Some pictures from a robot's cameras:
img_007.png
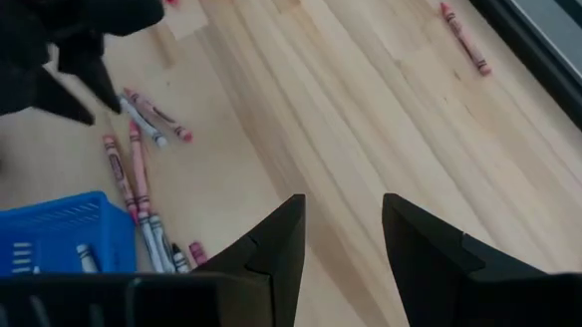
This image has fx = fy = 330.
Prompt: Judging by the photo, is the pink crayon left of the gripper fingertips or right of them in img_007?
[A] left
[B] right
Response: A

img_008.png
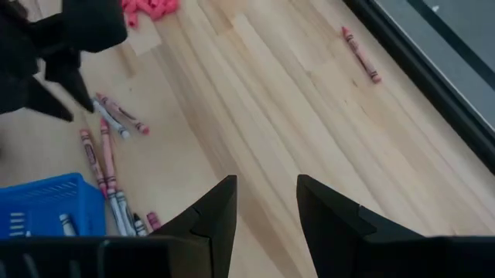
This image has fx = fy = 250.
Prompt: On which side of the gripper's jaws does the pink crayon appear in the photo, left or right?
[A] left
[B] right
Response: A

